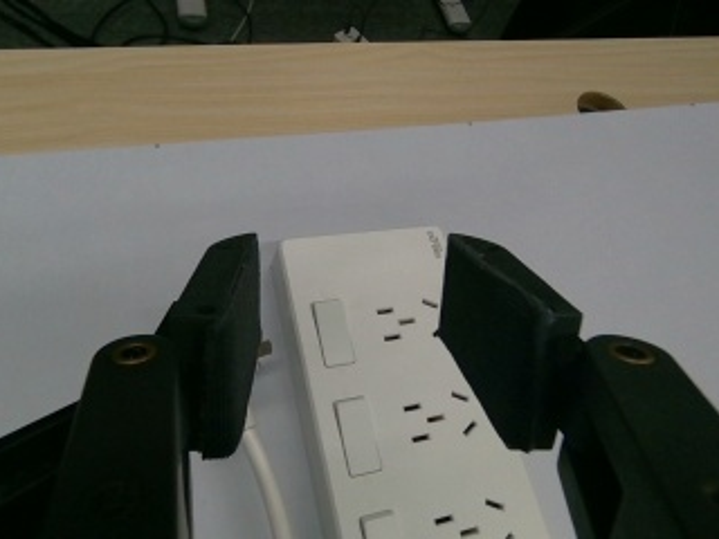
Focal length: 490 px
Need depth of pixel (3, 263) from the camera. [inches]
about 8.2 in

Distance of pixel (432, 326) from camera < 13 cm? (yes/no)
no

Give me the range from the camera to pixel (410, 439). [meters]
about 0.202 m

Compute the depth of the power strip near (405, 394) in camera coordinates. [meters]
about 0.209 m

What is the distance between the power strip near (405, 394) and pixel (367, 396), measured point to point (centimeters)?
about 1.7 cm

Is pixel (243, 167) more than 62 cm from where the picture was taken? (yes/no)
no

